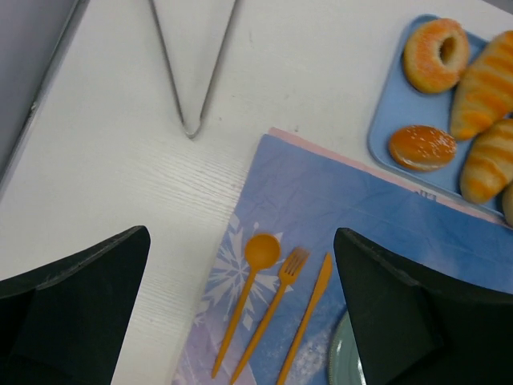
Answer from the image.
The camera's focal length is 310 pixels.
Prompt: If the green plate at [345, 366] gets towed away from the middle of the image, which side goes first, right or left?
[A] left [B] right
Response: B

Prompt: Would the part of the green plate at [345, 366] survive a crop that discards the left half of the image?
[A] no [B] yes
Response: B

